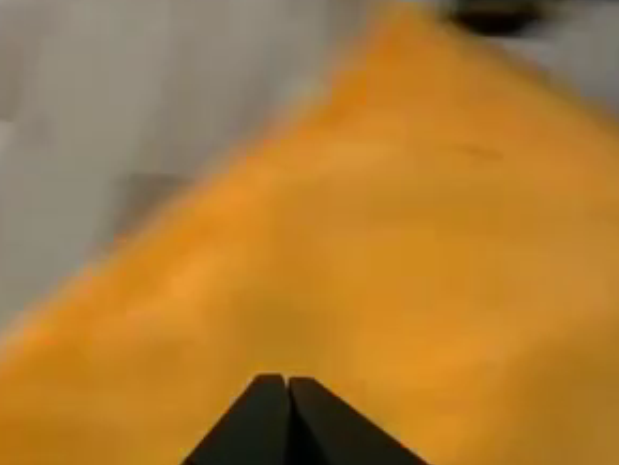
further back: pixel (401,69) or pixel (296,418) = pixel (401,69)
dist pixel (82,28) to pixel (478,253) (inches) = 6.7
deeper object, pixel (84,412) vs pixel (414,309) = pixel (414,309)
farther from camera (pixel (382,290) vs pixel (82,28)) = pixel (82,28)
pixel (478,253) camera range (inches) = 7.2
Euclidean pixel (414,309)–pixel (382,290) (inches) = 0.4
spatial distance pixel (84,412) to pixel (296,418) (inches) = 3.1
